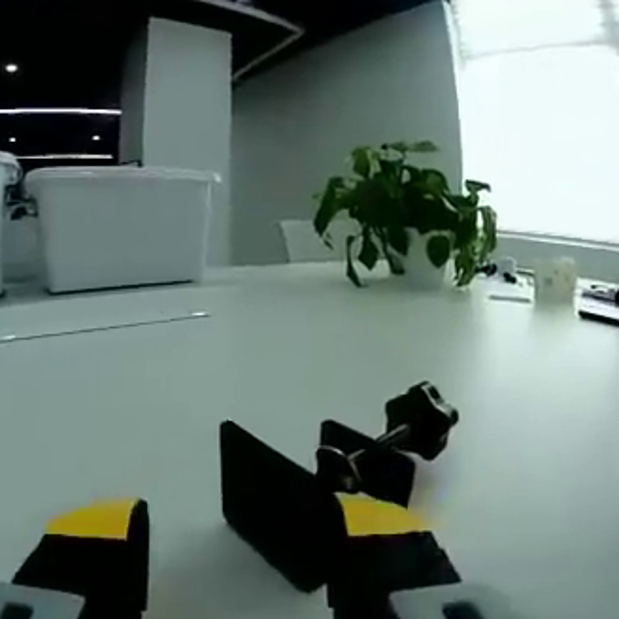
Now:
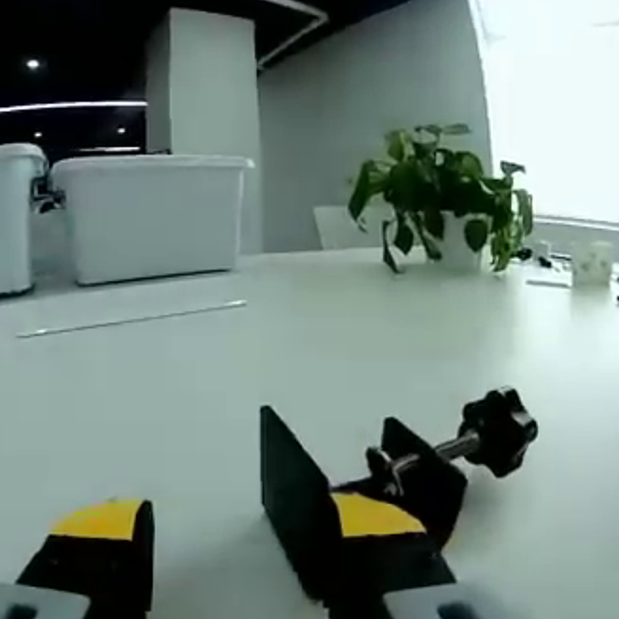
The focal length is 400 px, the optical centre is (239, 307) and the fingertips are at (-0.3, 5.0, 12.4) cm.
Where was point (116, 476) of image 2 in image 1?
[88, 478]
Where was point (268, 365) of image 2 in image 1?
[233, 374]
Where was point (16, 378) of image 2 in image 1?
out of view
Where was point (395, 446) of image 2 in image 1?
[338, 443]
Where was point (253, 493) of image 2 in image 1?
[215, 502]
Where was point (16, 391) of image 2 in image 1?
out of view
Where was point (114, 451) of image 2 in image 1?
[85, 455]
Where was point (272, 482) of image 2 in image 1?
[235, 491]
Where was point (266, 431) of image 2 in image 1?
[228, 444]
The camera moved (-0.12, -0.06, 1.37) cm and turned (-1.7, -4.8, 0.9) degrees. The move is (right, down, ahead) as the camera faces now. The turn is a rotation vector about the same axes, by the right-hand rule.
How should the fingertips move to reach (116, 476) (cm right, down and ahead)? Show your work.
In image 1: (88, 478)
Lens distortion: too large to triangulate
Estimated depth ≈ 17.5 cm
Right of the camera ≈ -6.0 cm
Down from the camera ≈ 8.2 cm
Offset = (right, down, depth) - fingertips = (-6.0, 8.2, 17.5) - (-0.3, 5.0, 12.4) = (-5.7, 3.2, 5.1) cm
Between the fingers? no
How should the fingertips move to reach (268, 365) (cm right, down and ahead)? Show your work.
In image 1: (233, 374)
Lens distortion: small
Corrected for the turn = (233, 374) rotated by (1.7, 4.8, -0.9) degrees = (267, 362)
Parallax in y = 362 - 365 = -3 px, too small to triangulate
Estimated depth ≈ 31.5 cm
Right of the camera = (x - centre x) · depth / focal length = (268 - 239) · 31.5 / 400 = 2.3 cm
Down from the camera = (y - centre y) · depth / focal length = (365 - 307) · 31.5 / 400 = 4.6 cm
Offset = (right, down, depth) - fingertips = (2.3, 4.6, 31.5) - (-0.3, 5.0, 12.4) = (2.6, -0.4, 19.1) cm
Between the fingers? no
